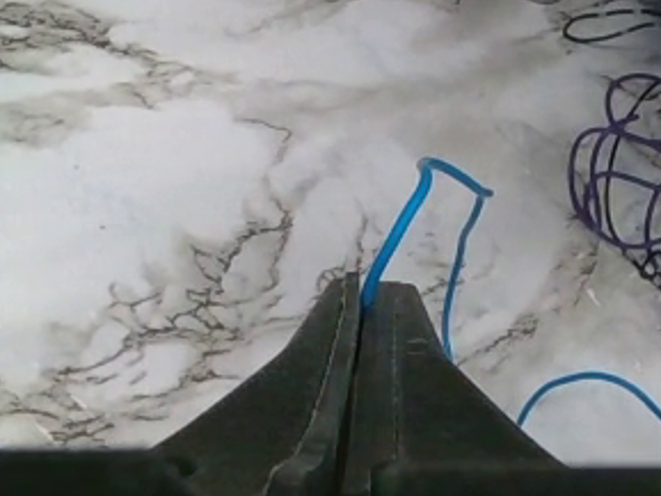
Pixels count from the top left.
> quick q: point (426, 433) farther from cam than point (643, 245)? Answer yes or no.
No
> From the camera, how far is point (248, 254)?
~26.2 centimetres
> Give me the depth of point (49, 165).
~25.7 centimetres
> Give me the depth of point (566, 277).
~28.2 centimetres
> What's the depth of point (561, 414) in this frame?
~26.8 centimetres
> Depth of point (383, 3) from the viewer?
~29.8 centimetres
> Could you work out the distance between point (49, 165) and point (561, 414)?
~16.5 centimetres
